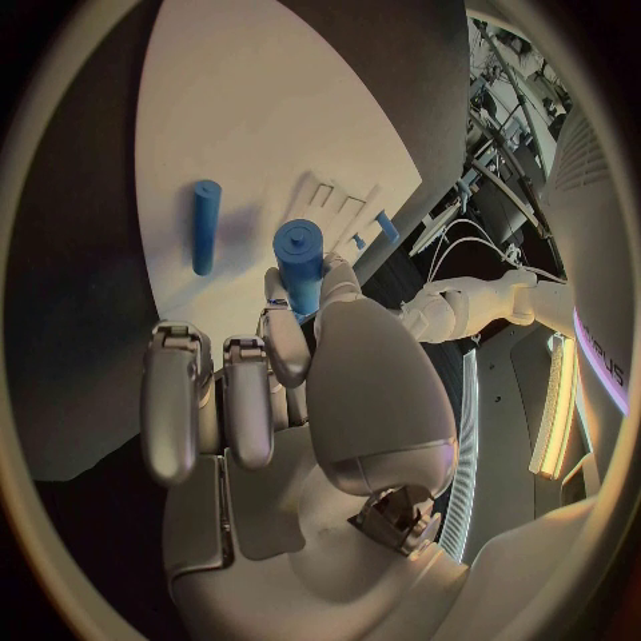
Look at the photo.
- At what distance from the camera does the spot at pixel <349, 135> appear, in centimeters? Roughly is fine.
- 11 cm
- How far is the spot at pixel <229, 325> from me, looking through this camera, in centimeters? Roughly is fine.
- 22 cm
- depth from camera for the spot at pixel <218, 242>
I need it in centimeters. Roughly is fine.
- 12 cm
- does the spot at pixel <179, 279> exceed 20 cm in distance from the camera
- No
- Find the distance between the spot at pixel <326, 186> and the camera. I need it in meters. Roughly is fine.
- 0.13 m
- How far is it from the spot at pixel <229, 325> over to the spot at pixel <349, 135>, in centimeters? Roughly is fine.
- 22 cm
